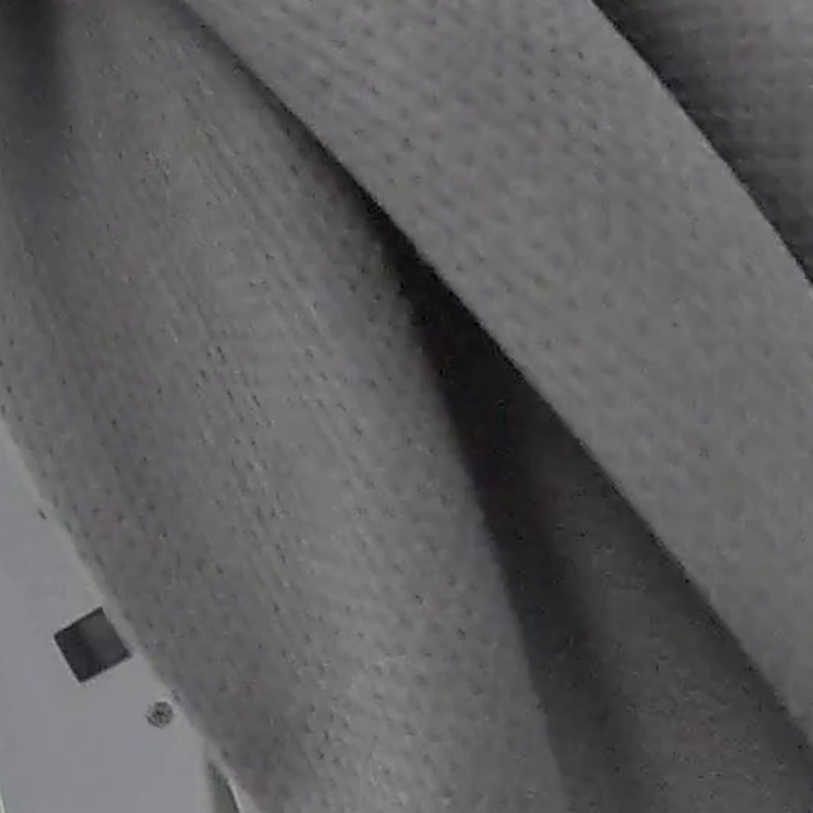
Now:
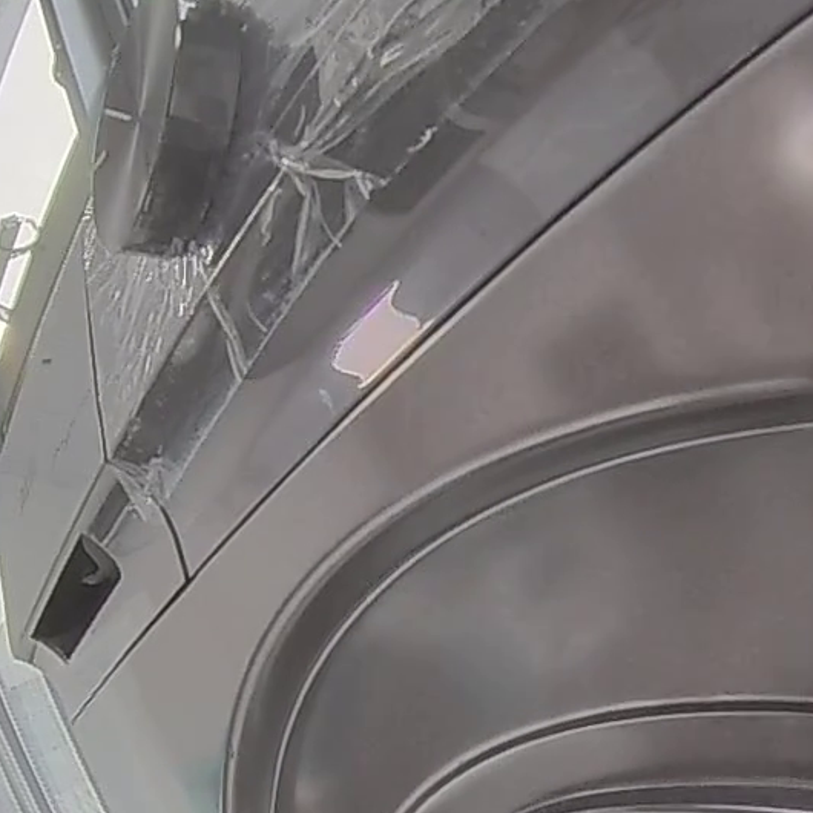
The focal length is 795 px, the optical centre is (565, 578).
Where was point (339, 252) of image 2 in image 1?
out of view
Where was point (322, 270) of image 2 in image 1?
out of view
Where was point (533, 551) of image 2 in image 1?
out of view
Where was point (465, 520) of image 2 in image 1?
out of view
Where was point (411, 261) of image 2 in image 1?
out of view
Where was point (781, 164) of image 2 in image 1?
out of view
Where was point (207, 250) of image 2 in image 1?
out of view
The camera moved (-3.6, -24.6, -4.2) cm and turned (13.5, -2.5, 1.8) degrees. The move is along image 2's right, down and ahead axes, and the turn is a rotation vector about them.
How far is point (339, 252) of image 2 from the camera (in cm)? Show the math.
Match in image 1: out of view, so can't triangulate
Depth ~ 13.1 cm
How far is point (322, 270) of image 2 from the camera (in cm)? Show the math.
Match in image 1: out of view, so can't triangulate
Depth ~ 13.5 cm
